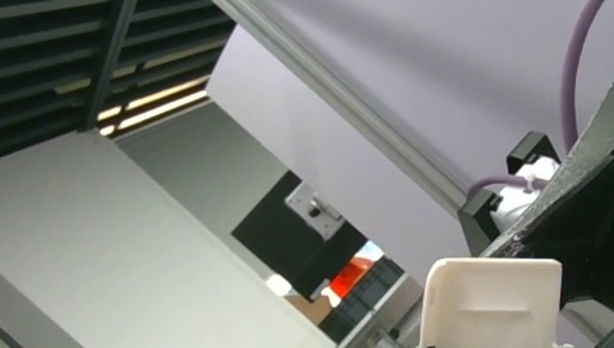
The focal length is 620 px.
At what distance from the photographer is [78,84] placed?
11.491 ft

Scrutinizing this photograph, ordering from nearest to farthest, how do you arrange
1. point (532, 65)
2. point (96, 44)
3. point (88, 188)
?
point (532, 65)
point (96, 44)
point (88, 188)

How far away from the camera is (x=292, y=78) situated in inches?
38.75

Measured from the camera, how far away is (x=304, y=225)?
1518mm

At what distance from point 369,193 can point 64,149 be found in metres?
3.221

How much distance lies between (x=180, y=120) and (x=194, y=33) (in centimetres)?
58.9

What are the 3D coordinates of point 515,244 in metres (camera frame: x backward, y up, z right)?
(-0.168, -0.020, 0.060)

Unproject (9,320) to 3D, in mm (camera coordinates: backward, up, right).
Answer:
(-3447, -764, -1497)

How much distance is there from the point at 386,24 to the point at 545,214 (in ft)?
1.960

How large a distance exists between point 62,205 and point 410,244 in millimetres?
3027

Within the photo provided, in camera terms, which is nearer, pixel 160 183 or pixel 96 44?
pixel 96 44

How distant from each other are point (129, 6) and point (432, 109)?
2.838 metres

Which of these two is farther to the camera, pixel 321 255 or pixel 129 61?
pixel 129 61

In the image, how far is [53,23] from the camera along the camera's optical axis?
3139 mm

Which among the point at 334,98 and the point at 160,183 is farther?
the point at 160,183

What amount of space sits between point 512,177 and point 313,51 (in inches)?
16.99

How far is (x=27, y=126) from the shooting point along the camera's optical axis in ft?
11.727

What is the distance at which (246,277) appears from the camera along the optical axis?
3702 mm

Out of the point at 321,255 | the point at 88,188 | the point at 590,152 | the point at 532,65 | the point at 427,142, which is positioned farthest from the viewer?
the point at 88,188

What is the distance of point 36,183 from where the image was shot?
3643 mm

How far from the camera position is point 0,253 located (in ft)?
10.937

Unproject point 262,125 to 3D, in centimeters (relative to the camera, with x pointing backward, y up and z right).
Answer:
(-108.0, 8.0, -6.8)

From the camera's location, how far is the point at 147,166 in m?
4.019
